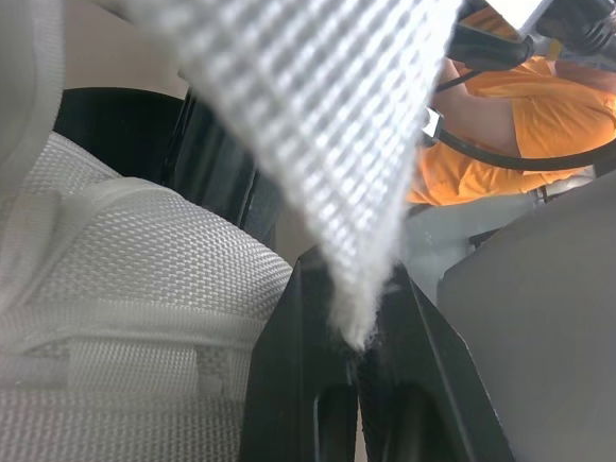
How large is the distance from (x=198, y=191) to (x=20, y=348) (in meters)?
0.056

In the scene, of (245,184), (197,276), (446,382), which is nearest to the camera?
(446,382)

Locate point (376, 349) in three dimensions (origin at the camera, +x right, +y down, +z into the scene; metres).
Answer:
(0.010, 0.018, 0.062)

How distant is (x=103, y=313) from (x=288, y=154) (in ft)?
0.134

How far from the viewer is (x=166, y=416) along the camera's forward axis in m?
0.069

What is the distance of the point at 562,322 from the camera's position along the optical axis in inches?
9.90

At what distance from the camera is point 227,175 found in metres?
0.110

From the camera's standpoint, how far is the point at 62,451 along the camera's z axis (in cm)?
6.1

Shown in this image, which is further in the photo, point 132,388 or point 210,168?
point 210,168

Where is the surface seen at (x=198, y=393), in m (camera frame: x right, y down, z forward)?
(-0.019, 0.029, 0.073)

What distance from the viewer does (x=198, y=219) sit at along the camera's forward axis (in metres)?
0.090

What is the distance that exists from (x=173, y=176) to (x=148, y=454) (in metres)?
0.069

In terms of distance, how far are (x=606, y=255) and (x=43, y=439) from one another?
0.929ft

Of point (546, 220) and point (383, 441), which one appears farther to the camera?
point (546, 220)

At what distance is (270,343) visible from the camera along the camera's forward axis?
65 millimetres

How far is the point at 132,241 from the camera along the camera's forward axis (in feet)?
0.258

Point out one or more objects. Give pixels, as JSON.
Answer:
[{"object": "strap", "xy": [314, 112]}]

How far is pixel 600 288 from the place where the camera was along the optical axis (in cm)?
24.1
